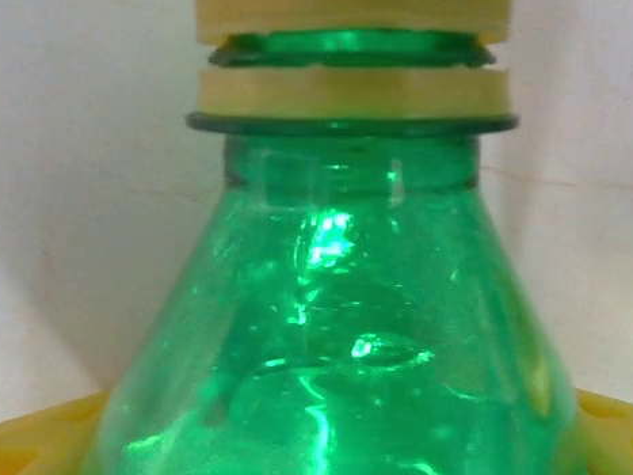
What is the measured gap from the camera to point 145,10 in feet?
0.250

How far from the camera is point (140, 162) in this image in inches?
3.24

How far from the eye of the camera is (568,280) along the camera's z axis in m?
0.094

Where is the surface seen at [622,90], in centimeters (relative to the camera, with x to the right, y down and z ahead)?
(5.0, -2.4, 8.5)

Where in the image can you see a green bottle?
[340, 350]

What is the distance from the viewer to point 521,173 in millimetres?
88

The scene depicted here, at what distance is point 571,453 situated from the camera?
2.92 inches

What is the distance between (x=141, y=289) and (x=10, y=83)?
37 mm

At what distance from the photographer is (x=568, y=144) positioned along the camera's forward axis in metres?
0.087

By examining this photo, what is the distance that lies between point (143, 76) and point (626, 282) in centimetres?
8.9

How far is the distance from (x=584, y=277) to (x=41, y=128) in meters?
0.093

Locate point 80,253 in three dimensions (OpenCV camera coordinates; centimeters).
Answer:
(-3.8, 0.2, 8.6)

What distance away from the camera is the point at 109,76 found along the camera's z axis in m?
0.079

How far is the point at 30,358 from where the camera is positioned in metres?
0.090
